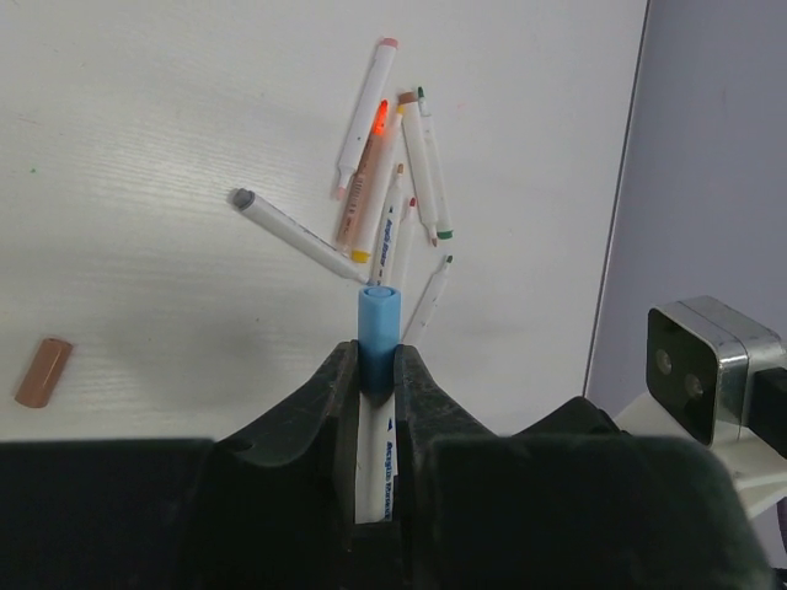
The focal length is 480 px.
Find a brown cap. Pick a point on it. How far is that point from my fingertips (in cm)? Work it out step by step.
Where the fingertips would meet: at (378, 354), depth ≈ 14.9 cm
Brown cap: at (47, 365), depth ≈ 21.8 cm
Forward = object depth - fingertip depth = 21.8 - 14.9 = 6.9 cm
Right of the fingertips ≈ -15.4 cm
Down from the fingertips ≈ 1.3 cm
Total distance = sqrt(forward^2 + right^2 + down^2) = sqrt(6.9^2 + (-15.4)^2 + 1.3^2) = 16.9 cm
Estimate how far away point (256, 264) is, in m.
0.28
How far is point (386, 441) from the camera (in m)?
0.16
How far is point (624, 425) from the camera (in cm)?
18.6
